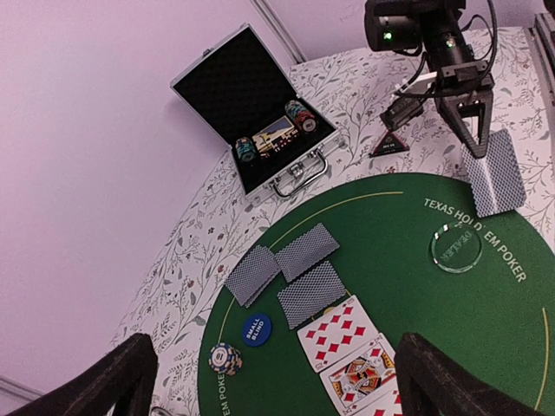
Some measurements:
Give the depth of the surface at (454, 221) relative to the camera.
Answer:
About 12.1 inches.
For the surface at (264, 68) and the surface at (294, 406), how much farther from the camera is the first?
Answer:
About 11.7 inches.
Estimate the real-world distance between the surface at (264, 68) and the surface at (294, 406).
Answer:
About 23.5 inches.
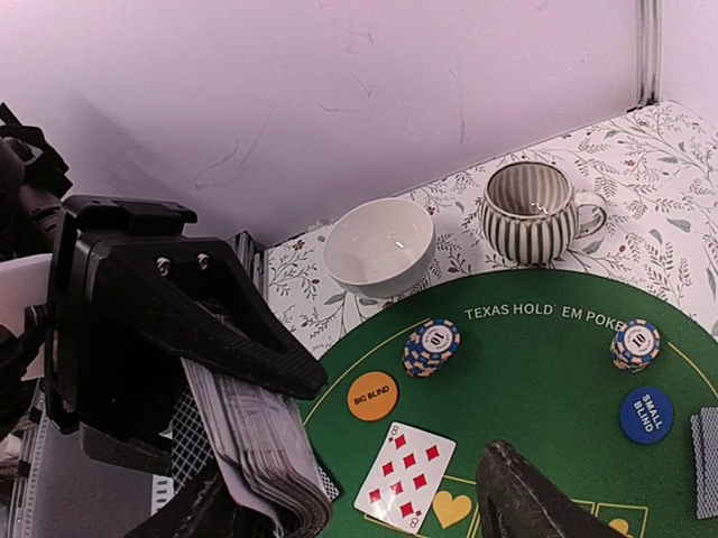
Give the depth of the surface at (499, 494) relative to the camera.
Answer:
About 2.8 inches.
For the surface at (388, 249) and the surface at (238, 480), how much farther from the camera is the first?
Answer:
About 13.7 inches.
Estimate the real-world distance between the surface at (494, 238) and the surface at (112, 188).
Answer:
About 21.2 inches.
